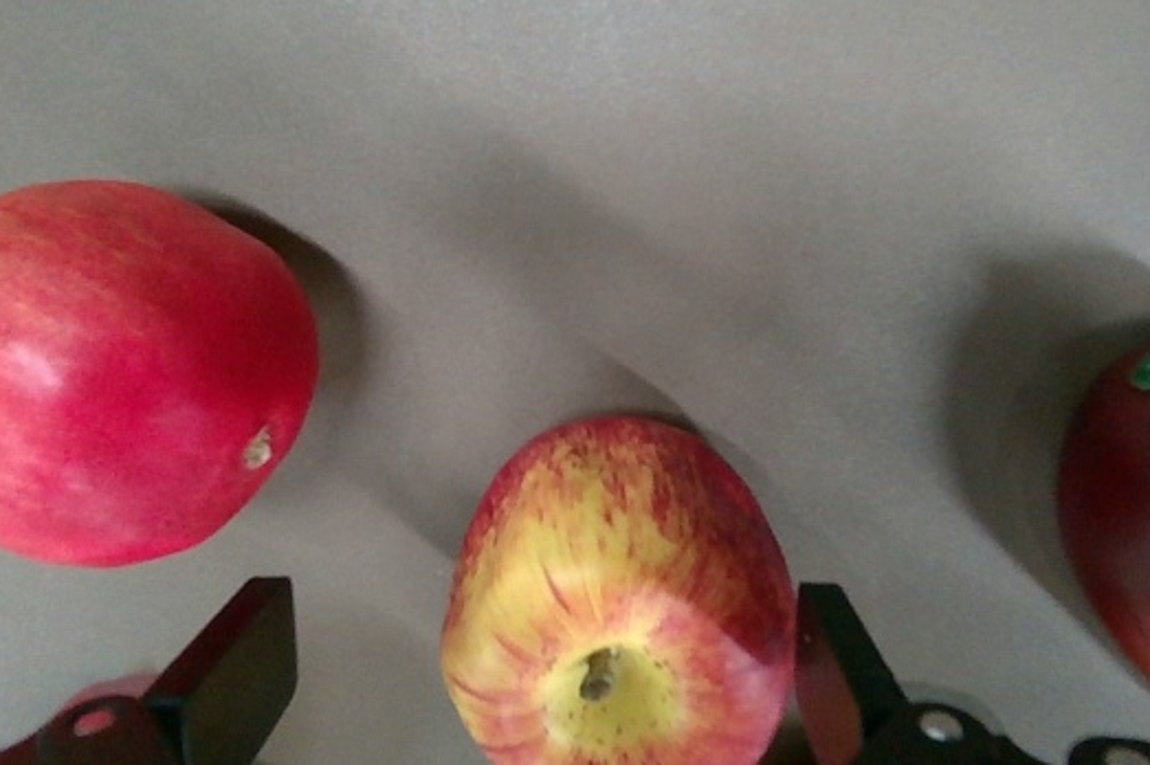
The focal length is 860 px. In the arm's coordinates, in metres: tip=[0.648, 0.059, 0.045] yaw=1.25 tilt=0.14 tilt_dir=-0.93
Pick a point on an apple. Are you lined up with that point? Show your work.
Apple: at (621, 616)
Spot straight below the gripper: (545, 628)
Gap right in the image: about 0.016 m
Gap up in the image: about 0.012 m
Image right, in the arm's axes = (cos(yaw), sin(yaw)) = (cos(1.25), sin(1.25)) = (0.315, 0.949)
Image up, in the arm's axes = (-sin(yaw), cos(yaw)) = (-0.949, 0.315)
Move = gap right * image right + gap up * image up = 0.016 * (0.315, 0.949) + 0.012 * (-0.949, 0.315) = (-0.006, 0.019) m
New position = tip + move = (0.648, 0.059) + (-0.006, 0.019) = (0.642, 0.078) m
Length of the move = sqrt((-0.006)^2 + 0.019^2) = 0.01992 m
Lined up (within 0.02 m)? 0.01992 < 0.02, so yes
